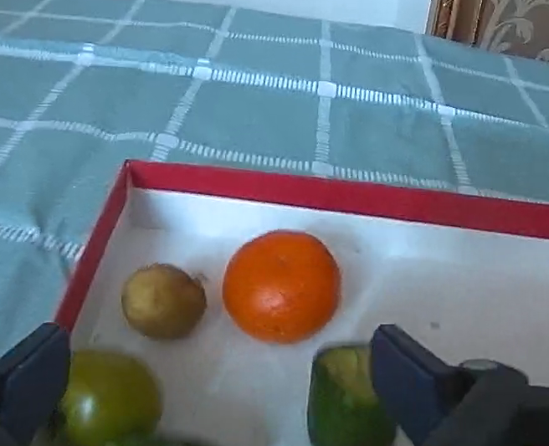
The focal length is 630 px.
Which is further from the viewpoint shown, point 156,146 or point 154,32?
point 154,32

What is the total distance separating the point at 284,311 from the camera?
221mm

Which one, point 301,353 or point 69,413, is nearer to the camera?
point 69,413

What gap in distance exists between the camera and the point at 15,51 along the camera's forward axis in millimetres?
435

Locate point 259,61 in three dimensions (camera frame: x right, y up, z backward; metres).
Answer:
(-0.011, 0.125, -0.473)

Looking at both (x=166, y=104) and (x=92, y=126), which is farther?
(x=166, y=104)

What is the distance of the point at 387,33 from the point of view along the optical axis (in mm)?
565

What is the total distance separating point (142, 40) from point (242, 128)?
158 mm

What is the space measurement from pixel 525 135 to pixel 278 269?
291 millimetres

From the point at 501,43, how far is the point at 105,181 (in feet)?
2.253

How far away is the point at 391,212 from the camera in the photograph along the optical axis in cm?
28.2

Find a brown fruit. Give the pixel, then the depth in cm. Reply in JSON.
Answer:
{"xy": [164, 302], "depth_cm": 22.3}

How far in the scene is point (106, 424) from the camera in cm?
17.3

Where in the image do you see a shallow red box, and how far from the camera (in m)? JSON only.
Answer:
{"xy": [407, 205], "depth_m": 0.282}

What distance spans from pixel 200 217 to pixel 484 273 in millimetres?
137

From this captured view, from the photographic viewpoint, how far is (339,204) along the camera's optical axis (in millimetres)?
281

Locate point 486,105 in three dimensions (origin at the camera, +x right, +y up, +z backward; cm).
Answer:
(16.8, 9.0, -46.6)

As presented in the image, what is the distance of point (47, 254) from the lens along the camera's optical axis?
26.1 cm

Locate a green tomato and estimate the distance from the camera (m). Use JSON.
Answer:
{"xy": [110, 398], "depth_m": 0.173}

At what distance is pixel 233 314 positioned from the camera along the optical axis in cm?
23.0
